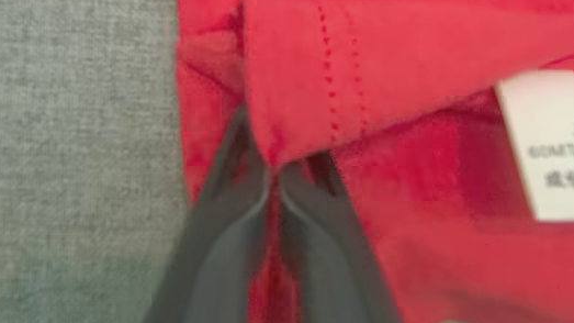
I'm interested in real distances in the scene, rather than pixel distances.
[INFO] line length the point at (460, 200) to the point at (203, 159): 5.4 cm
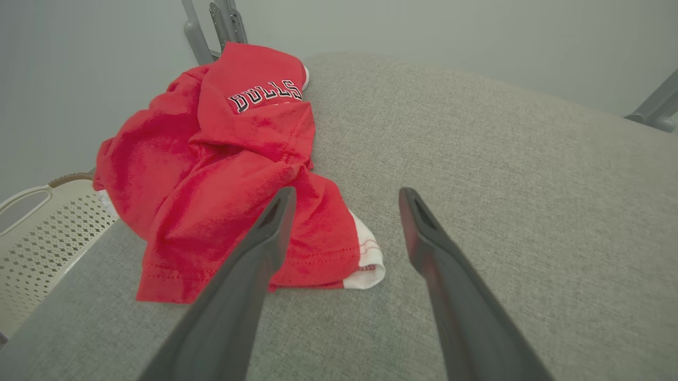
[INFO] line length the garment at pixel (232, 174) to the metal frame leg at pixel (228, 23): 77.7 cm
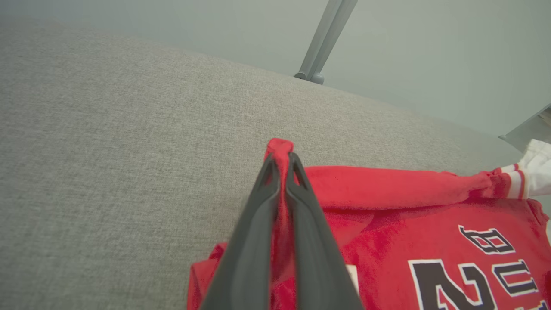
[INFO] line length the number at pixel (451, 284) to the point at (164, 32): 66.3 cm
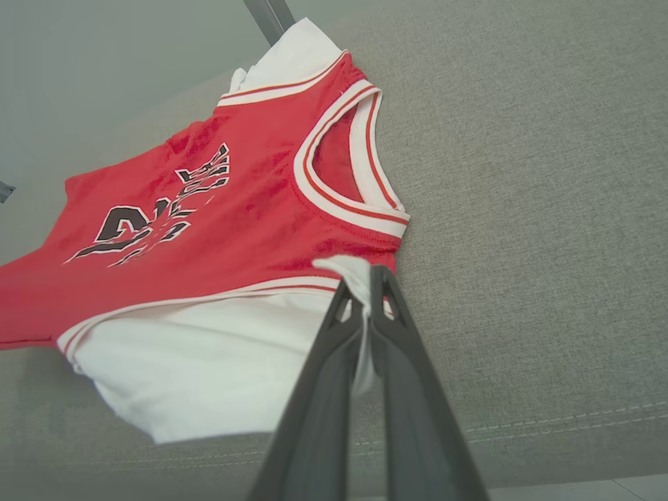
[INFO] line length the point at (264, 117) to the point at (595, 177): 28.7 cm
